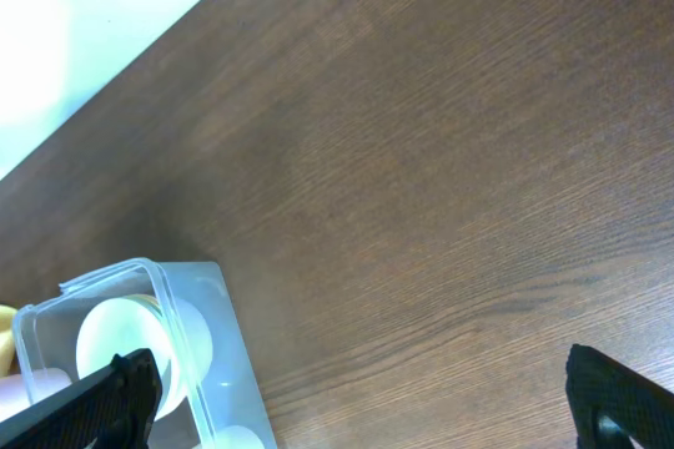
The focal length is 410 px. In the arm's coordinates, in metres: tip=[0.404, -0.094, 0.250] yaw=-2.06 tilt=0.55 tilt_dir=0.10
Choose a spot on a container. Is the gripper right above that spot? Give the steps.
Container: at (220, 418)
Where the gripper would land: (455, 271)
Error right in the image: about -0.183 m
Error up in the image: about -0.121 m
Image right, in the arm's axes = (cos(yaw), sin(yaw)) = (cos(-2.06), sin(-2.06)) = (-0.470, -0.883)
Image up, in the arm's axes = (-sin(yaw), cos(yaw)) = (0.883, -0.470)
Move = error right * image right + error up * image up = -0.183 * (-0.470, -0.883) + (-0.121) * (0.883, -0.470) = (-0.021, 0.218) m
Target = tip + move = (0.404, -0.094) + (-0.021, 0.218) = (0.383, 0.124) m
Distance to move = sqrt((-0.021)^2 + 0.218^2) = 0.219 m
Lined up (within 0.02 m)? 0.219 >= 0.02, so no
